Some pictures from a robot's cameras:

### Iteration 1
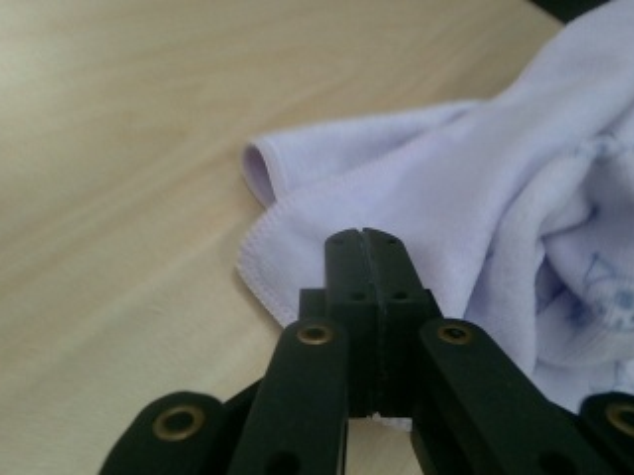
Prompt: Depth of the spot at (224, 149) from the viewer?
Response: 19.1 cm or so.


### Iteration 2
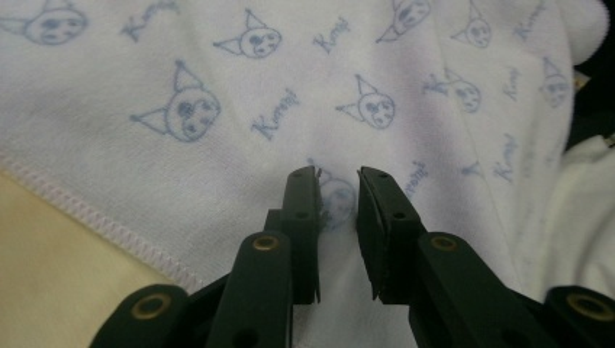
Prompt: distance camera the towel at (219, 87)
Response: Looks like 12.3 cm.

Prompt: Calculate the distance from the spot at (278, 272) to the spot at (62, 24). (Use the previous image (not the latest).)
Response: Roughly 16.7 cm in a straight line.

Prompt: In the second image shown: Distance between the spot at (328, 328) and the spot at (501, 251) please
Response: Roughly 8.7 cm.

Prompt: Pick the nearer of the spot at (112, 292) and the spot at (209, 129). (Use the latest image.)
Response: The spot at (112, 292) is in front.

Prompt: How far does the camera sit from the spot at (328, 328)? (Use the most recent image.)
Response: Estimated at 9.7 cm.

